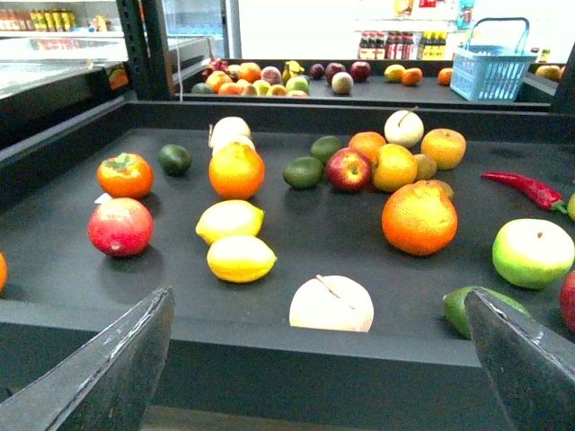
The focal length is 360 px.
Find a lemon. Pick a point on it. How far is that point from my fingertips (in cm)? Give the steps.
Where the fingertips would meet: at (315, 300), depth ≈ 10.0 cm
Lemon: at (238, 258), depth ≈ 42.6 cm
Forward = object depth - fingertip depth = 42.6 - 10.0 = 32.6 cm
Right of the fingertips ≈ -6.6 cm
Down from the fingertips ≈ 2.3 cm
Straight-line distance = √(forward² + right² + down²) = √(32.6² + (-6.6)² + 2.3²) = 33.3 cm
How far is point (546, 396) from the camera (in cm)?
7.3
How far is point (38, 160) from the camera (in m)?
0.660
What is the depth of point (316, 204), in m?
0.636
